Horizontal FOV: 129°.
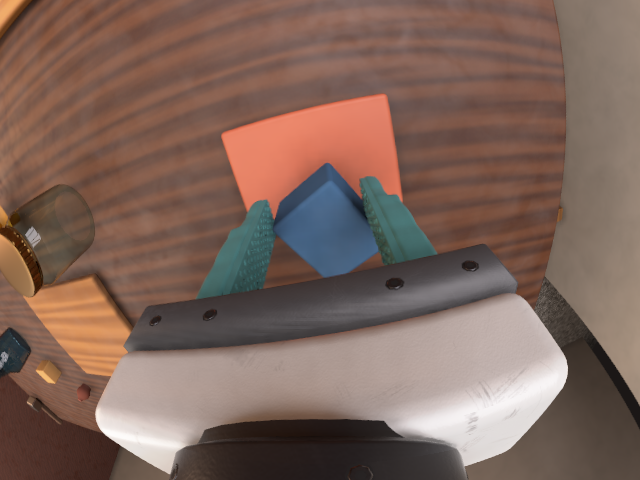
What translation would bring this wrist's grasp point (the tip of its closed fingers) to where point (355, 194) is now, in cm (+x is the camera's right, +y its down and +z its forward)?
(2.7, -1.0, 1.6)

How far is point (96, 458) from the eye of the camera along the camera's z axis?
1419 millimetres

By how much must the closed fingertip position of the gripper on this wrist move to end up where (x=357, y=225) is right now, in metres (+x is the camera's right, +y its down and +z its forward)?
(0.025, 0.014, -0.009)

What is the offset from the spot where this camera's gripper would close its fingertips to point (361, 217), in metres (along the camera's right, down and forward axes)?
(0.028, 0.009, -0.011)

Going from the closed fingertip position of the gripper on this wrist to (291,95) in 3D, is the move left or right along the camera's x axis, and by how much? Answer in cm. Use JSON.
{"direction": "left", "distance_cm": 2.1}

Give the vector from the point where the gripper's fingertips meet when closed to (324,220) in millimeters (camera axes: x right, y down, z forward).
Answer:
(5, 11, -11)

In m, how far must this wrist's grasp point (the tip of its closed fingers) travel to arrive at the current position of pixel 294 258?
0.11

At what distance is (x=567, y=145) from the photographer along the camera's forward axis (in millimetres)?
899

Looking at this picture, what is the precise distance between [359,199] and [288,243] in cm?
6.1

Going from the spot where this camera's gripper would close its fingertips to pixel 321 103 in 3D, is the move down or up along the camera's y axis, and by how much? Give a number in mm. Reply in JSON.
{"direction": "up", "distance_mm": 87}

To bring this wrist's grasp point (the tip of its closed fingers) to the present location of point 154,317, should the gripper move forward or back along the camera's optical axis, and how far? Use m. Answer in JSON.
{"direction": "back", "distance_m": 0.107}

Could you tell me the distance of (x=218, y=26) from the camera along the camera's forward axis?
175 mm

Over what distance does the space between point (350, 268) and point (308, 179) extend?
2.69 inches

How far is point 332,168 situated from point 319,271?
0.233ft

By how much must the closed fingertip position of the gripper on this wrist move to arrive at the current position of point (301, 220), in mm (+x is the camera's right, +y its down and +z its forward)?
(-9, 11, -11)

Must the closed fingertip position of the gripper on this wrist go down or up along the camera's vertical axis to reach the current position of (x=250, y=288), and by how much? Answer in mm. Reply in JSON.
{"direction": "down", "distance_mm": 44}

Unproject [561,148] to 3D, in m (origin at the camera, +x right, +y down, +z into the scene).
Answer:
(0.262, -0.099, 0.220)

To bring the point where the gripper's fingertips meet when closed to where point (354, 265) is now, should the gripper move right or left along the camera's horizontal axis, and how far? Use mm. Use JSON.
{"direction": "right", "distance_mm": 25}

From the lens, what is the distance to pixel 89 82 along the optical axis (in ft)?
0.60

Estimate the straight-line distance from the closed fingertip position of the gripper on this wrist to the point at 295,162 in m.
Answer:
0.06
